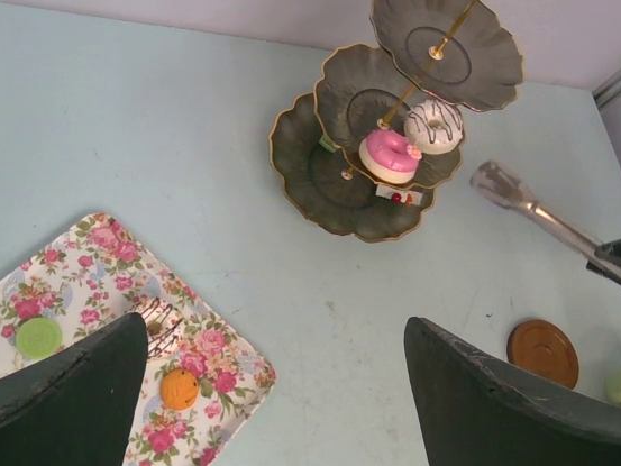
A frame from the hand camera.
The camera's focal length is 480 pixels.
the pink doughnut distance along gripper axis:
0.35 metres
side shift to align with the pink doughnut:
Right 0.13 metres
